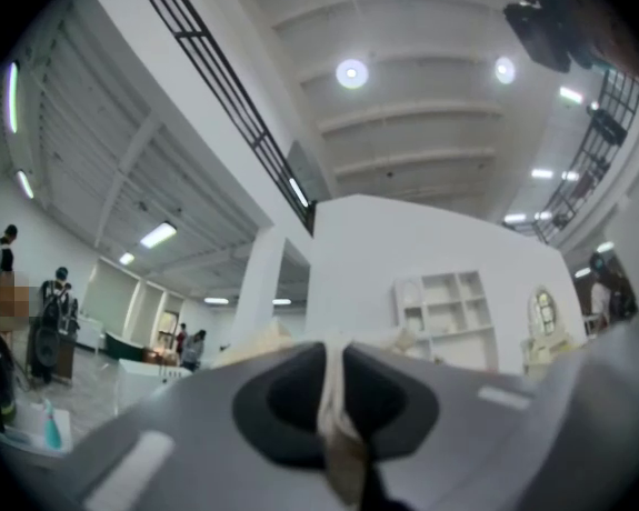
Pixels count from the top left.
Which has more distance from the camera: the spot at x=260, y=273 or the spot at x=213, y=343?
spot at x=213, y=343
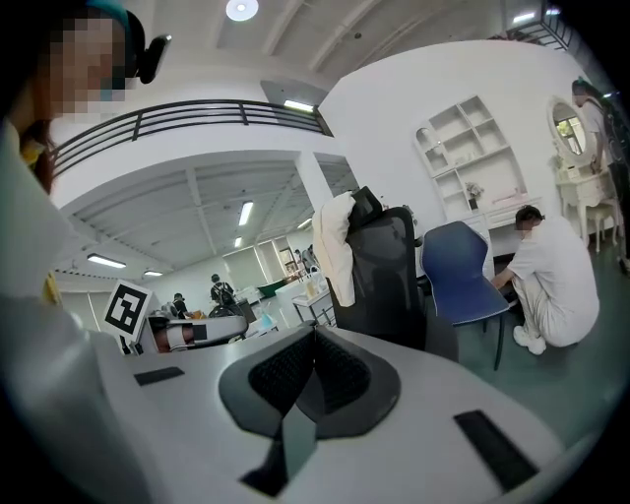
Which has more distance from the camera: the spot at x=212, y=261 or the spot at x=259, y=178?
spot at x=212, y=261
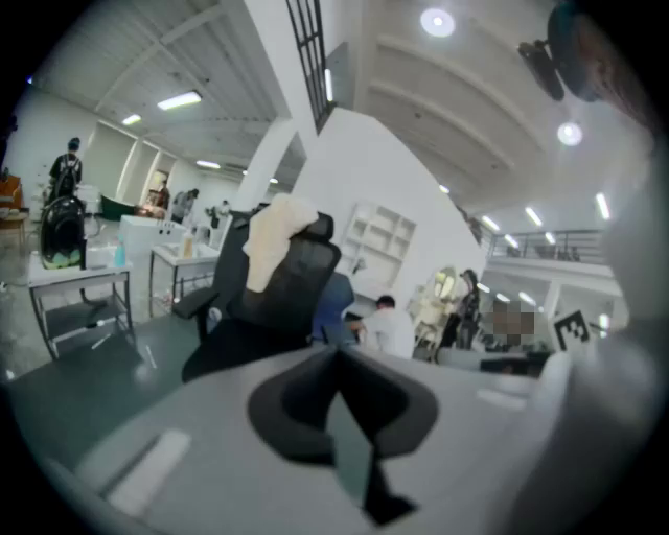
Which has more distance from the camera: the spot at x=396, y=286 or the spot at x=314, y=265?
spot at x=396, y=286
